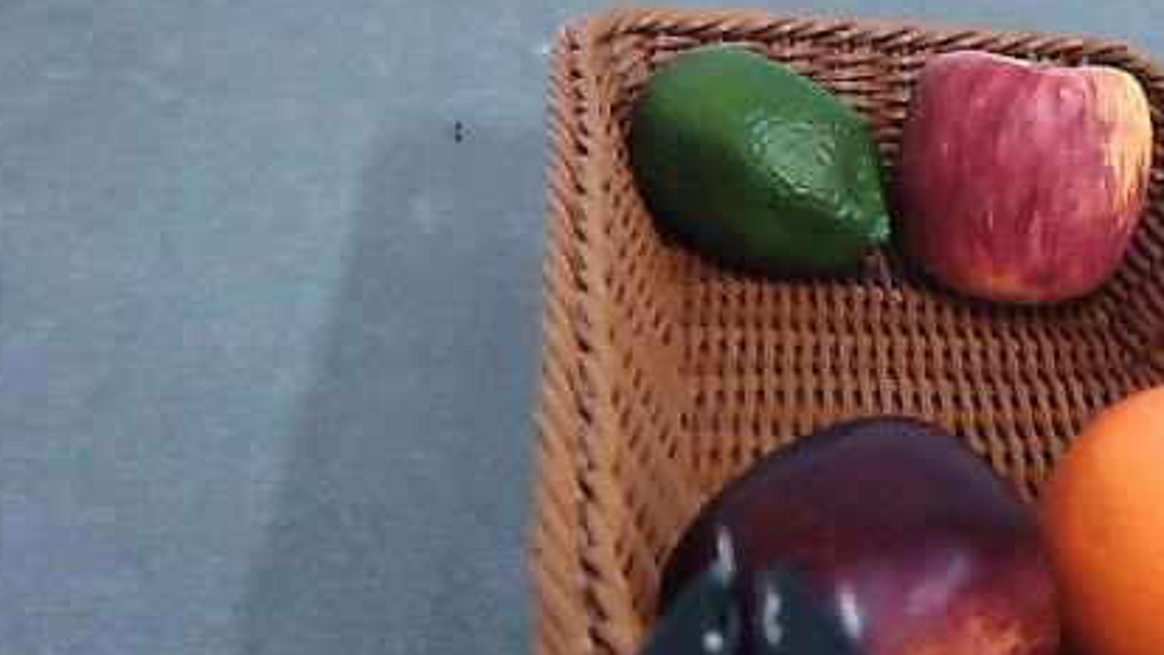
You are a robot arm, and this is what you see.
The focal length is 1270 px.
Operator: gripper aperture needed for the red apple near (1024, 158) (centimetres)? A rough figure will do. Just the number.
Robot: 7
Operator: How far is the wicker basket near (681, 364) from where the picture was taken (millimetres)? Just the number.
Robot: 331
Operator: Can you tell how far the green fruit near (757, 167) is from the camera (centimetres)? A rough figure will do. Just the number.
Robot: 35
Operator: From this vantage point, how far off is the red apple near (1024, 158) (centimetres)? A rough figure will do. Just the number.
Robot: 33
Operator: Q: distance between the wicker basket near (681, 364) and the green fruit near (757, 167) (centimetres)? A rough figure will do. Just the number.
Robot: 6
